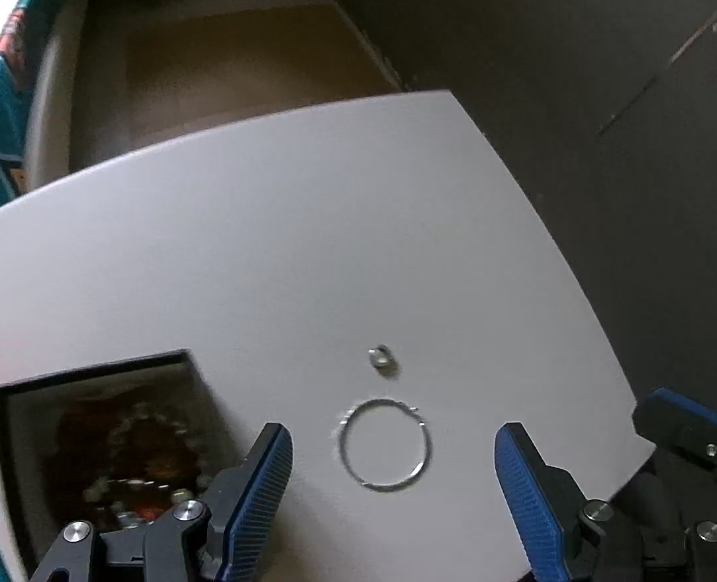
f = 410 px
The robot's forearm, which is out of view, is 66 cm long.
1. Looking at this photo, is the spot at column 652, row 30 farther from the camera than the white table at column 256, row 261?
yes
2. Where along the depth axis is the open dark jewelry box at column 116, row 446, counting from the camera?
about 0.148 m
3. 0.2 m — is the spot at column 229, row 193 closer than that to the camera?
no
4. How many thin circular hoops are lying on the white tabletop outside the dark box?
One hoop
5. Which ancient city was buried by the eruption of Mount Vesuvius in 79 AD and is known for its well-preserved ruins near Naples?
Pompeii
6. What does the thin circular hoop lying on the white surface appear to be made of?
Silver-coloured metal
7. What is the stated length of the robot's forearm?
66 cm
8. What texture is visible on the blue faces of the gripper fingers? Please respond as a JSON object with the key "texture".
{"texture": "ridged"}
